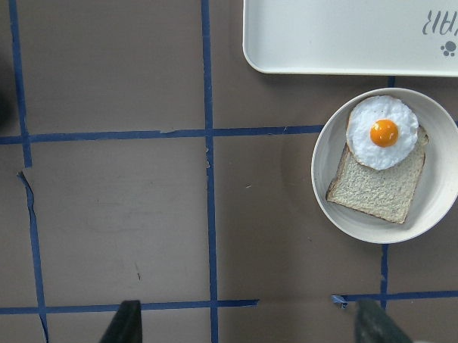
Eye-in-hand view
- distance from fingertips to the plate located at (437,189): 17 inches.
